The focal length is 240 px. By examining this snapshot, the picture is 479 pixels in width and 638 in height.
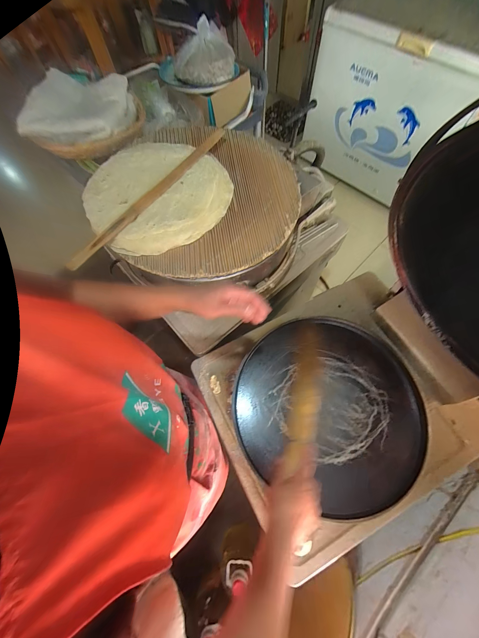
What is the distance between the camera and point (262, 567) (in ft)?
1.105

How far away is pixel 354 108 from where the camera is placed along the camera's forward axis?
1.654 m

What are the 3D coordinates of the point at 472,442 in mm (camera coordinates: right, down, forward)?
(655, 346, 687)

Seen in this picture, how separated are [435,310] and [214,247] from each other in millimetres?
602

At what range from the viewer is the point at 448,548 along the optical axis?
0.658m

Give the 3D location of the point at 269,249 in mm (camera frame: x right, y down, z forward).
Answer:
(85, -195, 685)

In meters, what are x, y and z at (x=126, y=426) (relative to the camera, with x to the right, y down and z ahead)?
(-0.114, 0.108, 0.246)

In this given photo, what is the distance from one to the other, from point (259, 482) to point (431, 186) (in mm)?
775

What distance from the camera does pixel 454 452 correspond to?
68.0 cm

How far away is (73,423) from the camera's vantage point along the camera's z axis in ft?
0.698

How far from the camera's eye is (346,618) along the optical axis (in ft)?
2.517

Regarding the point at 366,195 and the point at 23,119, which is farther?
the point at 366,195

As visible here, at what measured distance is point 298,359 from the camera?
767 mm

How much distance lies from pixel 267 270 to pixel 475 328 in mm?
529

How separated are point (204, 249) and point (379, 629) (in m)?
1.105

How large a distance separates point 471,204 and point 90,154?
1.167 meters

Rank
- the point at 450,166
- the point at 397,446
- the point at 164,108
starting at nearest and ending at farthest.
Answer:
the point at 450,166 < the point at 397,446 < the point at 164,108

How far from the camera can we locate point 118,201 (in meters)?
0.724

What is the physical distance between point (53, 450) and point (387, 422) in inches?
30.40

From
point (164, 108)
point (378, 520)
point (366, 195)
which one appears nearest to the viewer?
point (378, 520)

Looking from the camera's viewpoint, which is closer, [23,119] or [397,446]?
[397,446]

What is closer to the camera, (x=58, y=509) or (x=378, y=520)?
(x=58, y=509)

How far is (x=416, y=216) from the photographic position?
499 mm
